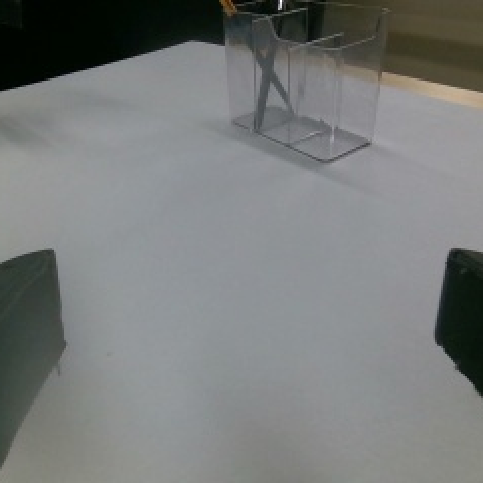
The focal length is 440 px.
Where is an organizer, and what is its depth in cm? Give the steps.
Location: (294, 27)
Endpoints: (228, 75), (379, 84)
Size in the image = sqrt((379 - 228)^2 + (84 - 75)^2) = 151 px
Physical size: about 12.9 cm
Distance = focal length * physical size / size in the image = 440 * 12.9 / 151 = 37.6 cm
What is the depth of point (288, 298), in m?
0.23
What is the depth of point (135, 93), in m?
0.52
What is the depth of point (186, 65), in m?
0.59
